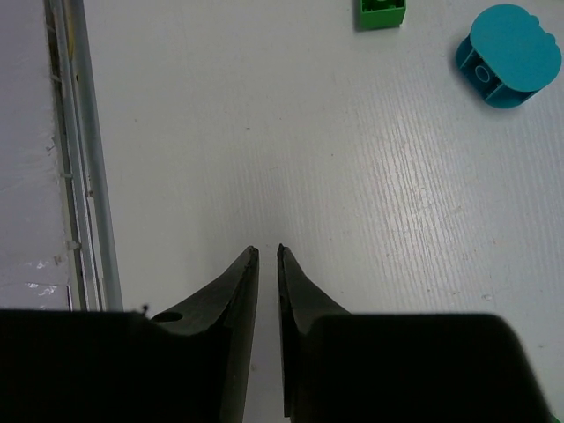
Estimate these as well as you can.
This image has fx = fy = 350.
Where does the small green brick near [379, 13] sit, left or right, with respect to the gripper?
1: left
2: right
2: right
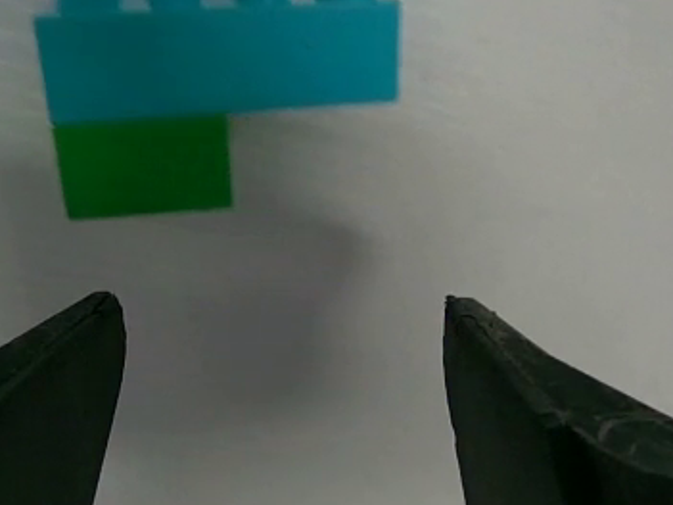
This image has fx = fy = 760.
Where does the green brick near [158, 164] sit, left or right, with respect to the gripper?
1: right
2: left
2: left
